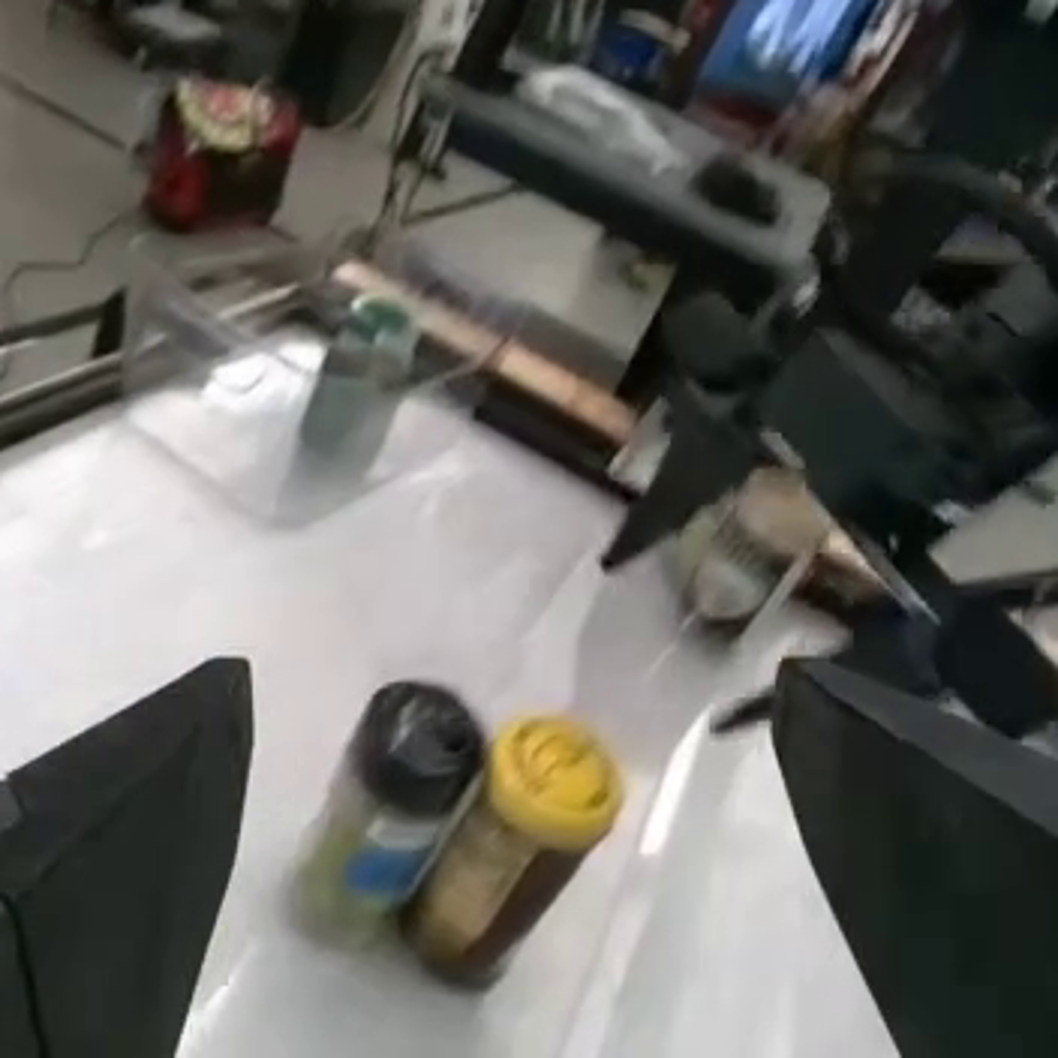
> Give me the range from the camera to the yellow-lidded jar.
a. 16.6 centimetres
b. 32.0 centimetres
b.
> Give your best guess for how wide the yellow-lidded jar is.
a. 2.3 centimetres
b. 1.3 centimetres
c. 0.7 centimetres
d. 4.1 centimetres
d.
